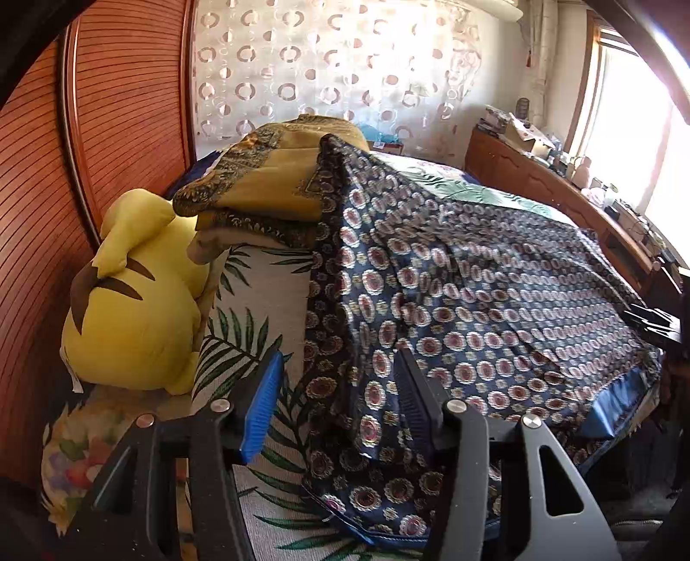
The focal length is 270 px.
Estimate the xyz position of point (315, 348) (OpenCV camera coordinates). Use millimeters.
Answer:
(-14, 33, 150)

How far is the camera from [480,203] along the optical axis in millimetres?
324

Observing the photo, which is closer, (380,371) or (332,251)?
(380,371)

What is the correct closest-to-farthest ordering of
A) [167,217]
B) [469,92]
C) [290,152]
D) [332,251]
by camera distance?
[332,251]
[290,152]
[167,217]
[469,92]

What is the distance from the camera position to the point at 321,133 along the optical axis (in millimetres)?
285

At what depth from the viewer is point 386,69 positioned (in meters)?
1.395

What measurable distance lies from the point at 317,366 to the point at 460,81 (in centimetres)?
229.5

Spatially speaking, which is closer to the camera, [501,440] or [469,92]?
[501,440]

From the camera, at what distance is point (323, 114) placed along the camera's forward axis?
1624 mm

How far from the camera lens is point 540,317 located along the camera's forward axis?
18.2 cm

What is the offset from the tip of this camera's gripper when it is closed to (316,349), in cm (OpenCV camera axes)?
(-1.3, -0.1, 1.9)

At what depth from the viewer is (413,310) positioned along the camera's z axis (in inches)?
6.64

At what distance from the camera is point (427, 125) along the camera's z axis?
5.611 feet

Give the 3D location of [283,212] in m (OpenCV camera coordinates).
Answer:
(-0.042, -0.060, 0.195)

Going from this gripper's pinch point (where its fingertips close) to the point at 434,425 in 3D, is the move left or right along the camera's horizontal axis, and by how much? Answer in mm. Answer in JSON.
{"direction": "right", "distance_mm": 28}

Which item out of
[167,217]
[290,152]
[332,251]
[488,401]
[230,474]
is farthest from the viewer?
[167,217]

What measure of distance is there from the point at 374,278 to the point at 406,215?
0.086 meters

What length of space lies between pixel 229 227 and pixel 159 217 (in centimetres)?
24.9

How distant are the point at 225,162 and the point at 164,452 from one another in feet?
0.859

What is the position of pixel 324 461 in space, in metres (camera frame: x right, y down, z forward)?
(-0.007, 0.079, 0.105)

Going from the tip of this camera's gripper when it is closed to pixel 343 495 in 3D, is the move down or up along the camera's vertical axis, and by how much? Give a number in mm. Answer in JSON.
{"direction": "down", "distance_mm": 58}

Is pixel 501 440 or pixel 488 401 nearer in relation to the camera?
pixel 501 440

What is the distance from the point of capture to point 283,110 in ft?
5.126

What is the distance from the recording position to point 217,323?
0.515 feet

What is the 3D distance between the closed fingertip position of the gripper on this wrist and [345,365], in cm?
0.7

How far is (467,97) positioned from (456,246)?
7.194ft

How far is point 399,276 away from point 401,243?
0.030 meters
